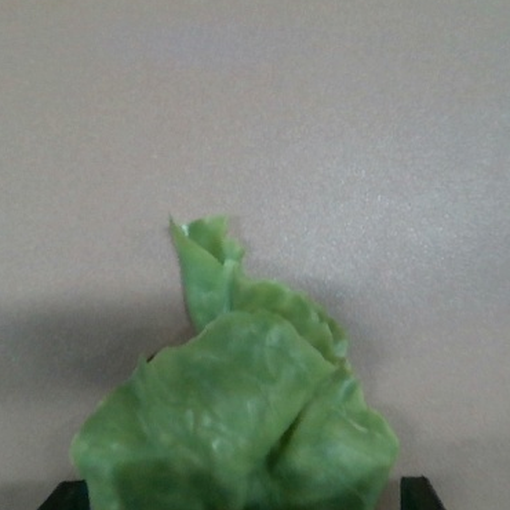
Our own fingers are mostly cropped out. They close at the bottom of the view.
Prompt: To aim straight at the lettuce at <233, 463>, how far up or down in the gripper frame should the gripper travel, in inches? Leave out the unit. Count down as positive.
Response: -0.6

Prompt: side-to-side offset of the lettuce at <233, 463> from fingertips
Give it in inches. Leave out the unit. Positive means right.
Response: -0.1

